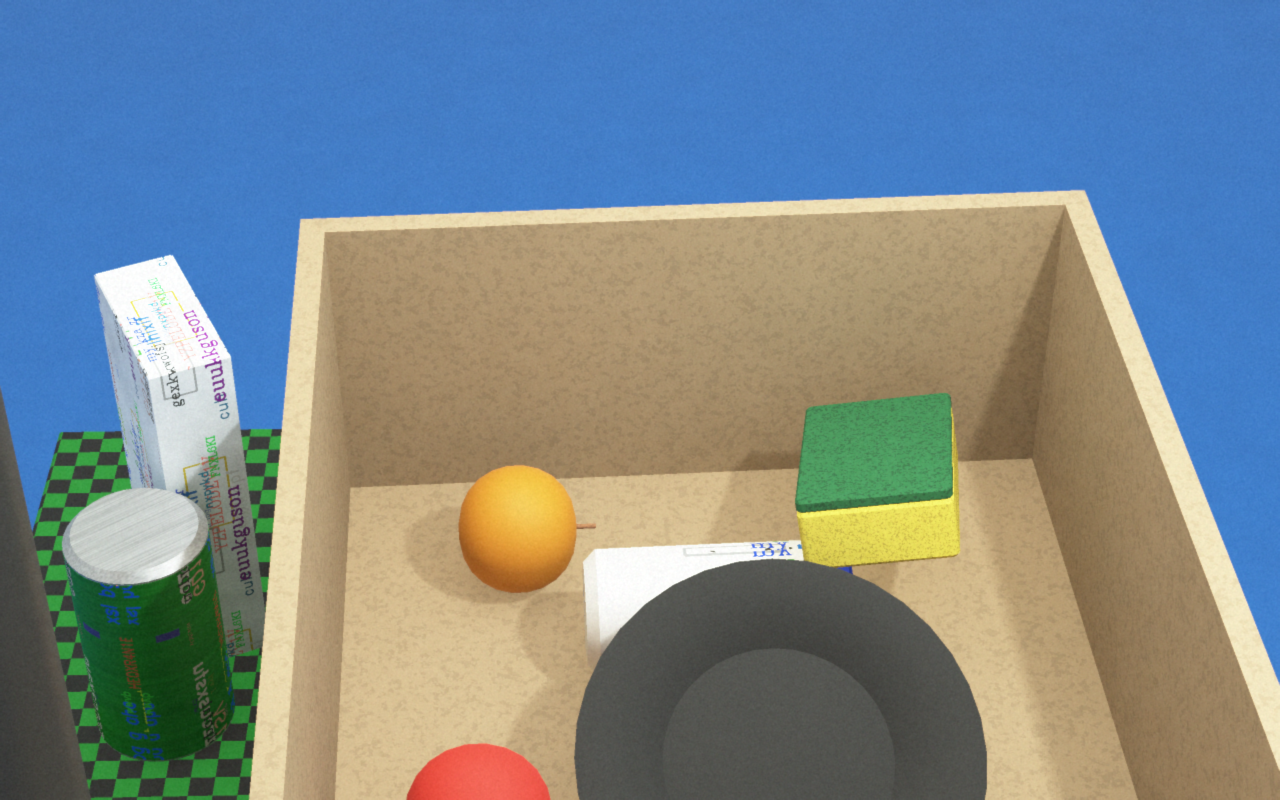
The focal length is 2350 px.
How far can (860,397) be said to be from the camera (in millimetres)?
1261

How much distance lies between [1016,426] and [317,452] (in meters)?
0.406

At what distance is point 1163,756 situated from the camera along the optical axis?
104.9 centimetres

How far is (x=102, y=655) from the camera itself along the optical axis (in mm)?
1079

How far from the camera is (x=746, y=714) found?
1073mm

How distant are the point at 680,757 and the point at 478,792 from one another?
0.342 feet

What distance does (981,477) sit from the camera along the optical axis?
1282 mm

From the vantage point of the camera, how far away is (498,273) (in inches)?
47.08

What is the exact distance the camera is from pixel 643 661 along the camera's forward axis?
42.21 inches

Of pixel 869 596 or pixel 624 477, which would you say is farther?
pixel 624 477

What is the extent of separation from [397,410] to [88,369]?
1228 millimetres

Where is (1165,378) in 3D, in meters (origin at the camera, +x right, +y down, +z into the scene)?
(0.533, -0.022, 2.379)

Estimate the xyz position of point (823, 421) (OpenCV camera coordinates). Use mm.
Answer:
(93, 11, 1192)

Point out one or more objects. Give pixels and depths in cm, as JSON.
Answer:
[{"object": "can", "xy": [150, 623], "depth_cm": 106.2}, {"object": "box", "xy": [184, 423], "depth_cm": 108.1}]

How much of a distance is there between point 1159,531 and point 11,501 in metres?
0.530

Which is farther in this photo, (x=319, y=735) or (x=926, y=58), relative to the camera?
(x=926, y=58)

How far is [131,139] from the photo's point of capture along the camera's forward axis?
2.745 metres

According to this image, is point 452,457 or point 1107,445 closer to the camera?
point 1107,445
